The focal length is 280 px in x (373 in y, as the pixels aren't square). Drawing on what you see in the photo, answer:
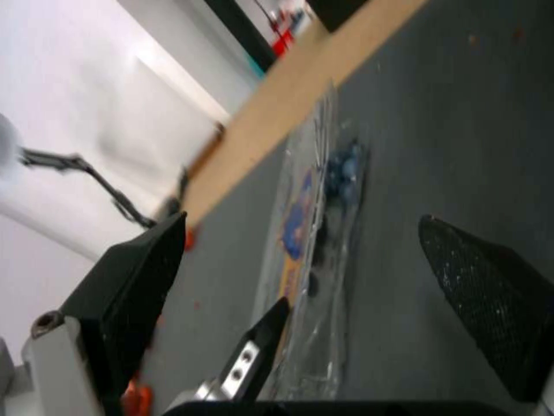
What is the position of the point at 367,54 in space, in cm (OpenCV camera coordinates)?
(11.7, -15.6, 36.9)

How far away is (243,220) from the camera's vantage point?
1.478ft

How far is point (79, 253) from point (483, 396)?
1.37 meters

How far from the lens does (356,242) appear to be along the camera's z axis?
25.6 cm

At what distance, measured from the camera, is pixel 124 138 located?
0.78m

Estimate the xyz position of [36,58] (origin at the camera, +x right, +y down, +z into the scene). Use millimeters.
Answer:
(-565, -269, 647)

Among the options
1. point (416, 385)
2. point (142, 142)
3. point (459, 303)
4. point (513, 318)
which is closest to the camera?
point (513, 318)

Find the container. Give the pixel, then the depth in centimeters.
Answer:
(324, 241), 28.9 centimeters

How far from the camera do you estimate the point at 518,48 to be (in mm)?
210

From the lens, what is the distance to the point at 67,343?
6.2 cm

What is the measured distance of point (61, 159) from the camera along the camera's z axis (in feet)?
2.21

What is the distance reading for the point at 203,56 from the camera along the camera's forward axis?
0.72 m

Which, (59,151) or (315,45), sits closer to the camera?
(315,45)

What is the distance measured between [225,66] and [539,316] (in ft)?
2.62

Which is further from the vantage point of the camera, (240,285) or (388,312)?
(240,285)

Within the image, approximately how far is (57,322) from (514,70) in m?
0.28

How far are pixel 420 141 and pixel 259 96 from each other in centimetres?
45.8

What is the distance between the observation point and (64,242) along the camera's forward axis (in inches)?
44.30
